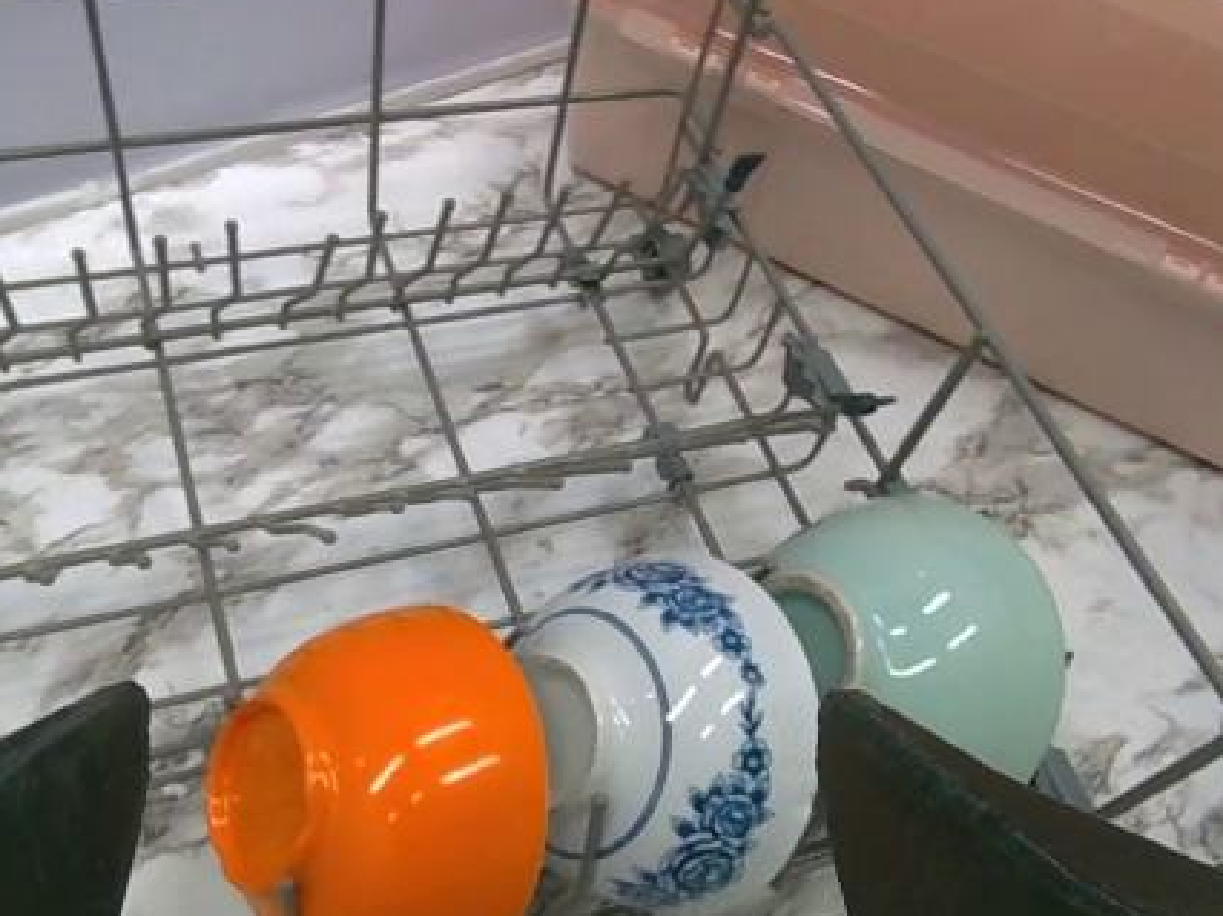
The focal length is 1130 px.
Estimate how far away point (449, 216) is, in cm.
56.9
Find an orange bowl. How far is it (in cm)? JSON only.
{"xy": [380, 776], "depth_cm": 29.6}
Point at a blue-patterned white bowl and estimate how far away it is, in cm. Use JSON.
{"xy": [667, 667], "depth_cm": 32.1}
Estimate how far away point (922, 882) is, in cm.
11.0
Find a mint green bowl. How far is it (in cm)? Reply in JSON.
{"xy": [914, 601], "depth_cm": 34.2}
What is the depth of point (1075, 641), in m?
0.510
